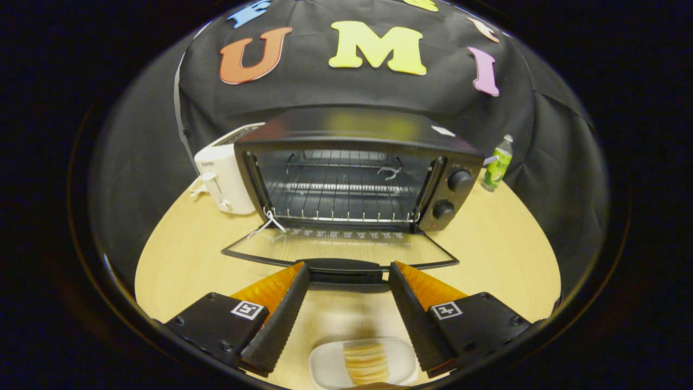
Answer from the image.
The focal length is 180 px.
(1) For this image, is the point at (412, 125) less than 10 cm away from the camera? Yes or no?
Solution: no
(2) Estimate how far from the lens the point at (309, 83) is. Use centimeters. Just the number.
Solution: 44.0
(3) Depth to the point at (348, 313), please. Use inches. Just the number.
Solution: 7.4
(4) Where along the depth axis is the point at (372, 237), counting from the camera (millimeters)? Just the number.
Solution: 293
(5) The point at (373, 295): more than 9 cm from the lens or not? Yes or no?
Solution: yes
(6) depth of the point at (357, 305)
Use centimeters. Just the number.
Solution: 19.8
